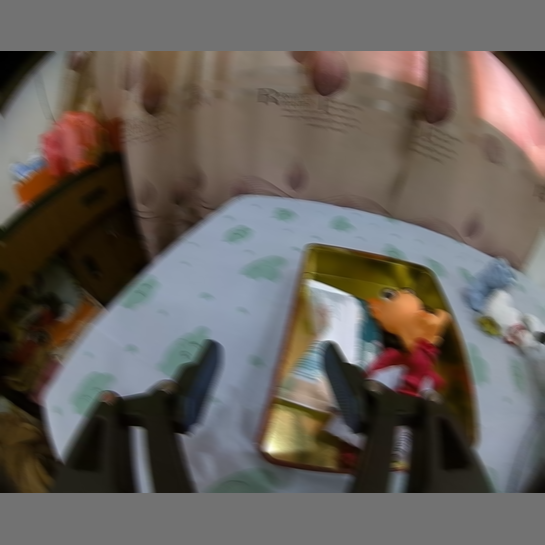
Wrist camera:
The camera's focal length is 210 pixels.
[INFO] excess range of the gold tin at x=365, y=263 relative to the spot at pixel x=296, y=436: 12.9 centimeters
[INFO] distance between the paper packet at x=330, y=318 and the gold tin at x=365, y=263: 12.1 centimeters
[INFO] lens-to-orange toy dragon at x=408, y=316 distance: 15.8 centimeters
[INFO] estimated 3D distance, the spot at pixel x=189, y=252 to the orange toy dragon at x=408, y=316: 31.4 centimeters
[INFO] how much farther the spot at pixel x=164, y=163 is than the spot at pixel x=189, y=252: 17.2 centimeters
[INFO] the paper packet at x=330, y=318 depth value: 17.1 centimeters
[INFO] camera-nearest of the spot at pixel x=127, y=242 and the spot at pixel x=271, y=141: the spot at pixel x=271, y=141
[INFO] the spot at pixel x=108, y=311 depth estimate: 22.1 centimeters
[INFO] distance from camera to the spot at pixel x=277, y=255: 32.4 centimeters
